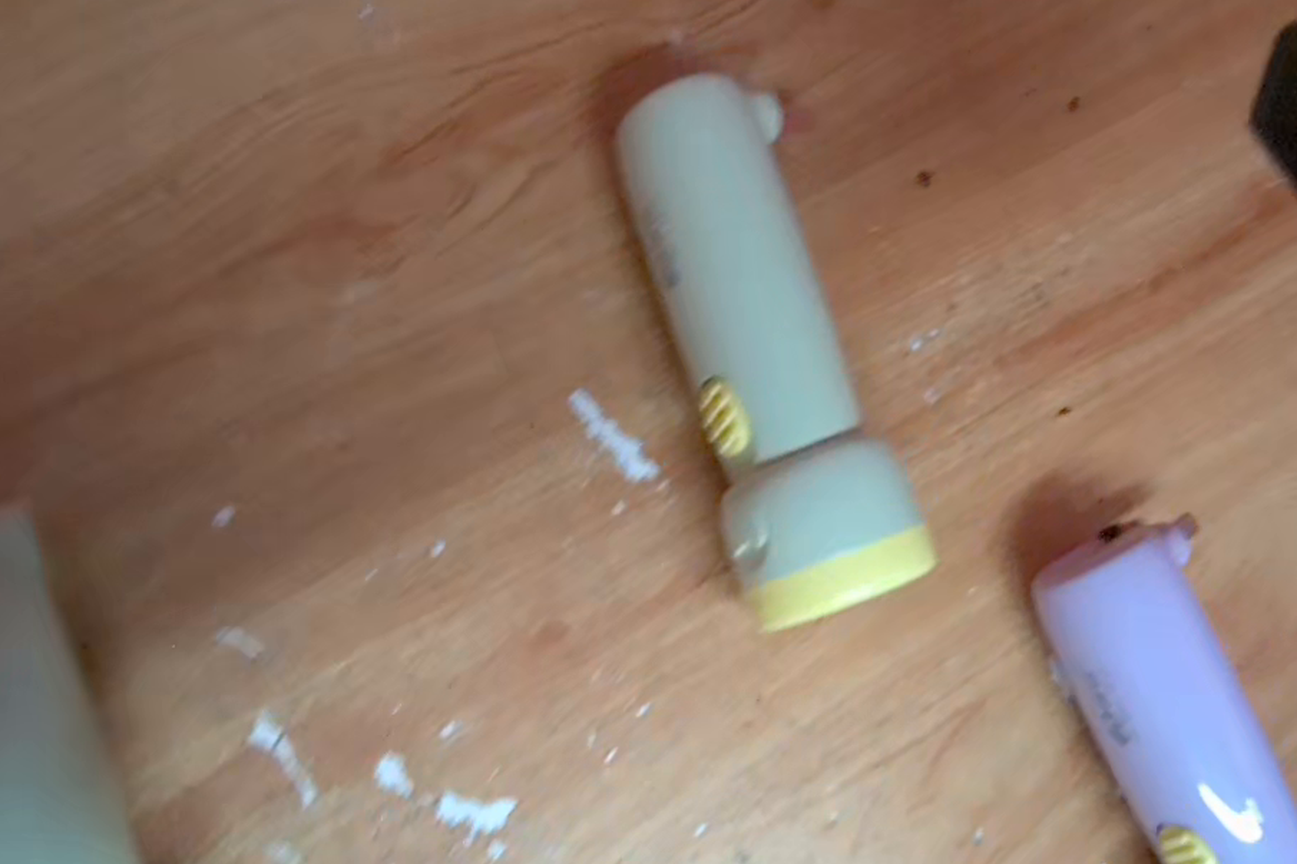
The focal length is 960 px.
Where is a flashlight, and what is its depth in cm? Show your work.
Location: (824, 525)
Endpoints: (667, 84), (849, 605)
Size in pixels = sqrt((849 - 667)^2 + (605 - 84)^2) = 552 px
Physical size: about 12.0 cm
Distance = focal length * physical size / size in pixels = 960 * 12.0 / 552 = 20.9 cm
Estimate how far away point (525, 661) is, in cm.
23.0
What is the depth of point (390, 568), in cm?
22.4
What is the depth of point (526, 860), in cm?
22.5
